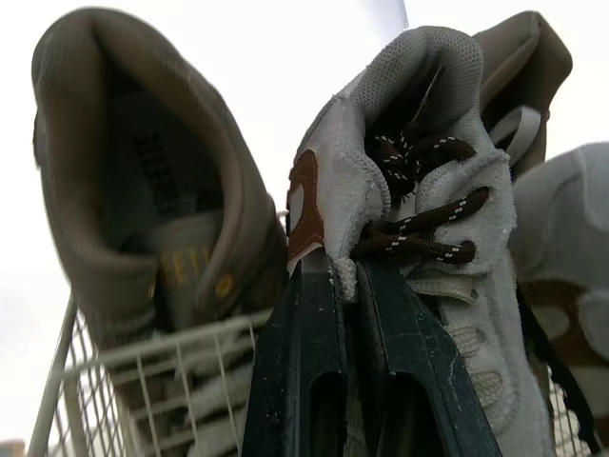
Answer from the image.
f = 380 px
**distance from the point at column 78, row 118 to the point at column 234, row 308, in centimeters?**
approx. 8.6 centimeters

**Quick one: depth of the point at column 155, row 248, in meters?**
approx. 0.139 meters

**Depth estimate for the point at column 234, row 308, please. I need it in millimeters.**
approx. 149 millimeters

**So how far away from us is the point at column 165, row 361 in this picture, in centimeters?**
approx. 13.8 centimeters

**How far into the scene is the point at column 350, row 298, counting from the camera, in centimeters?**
approx. 7.9 centimeters

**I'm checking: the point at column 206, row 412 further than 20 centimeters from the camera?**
nope

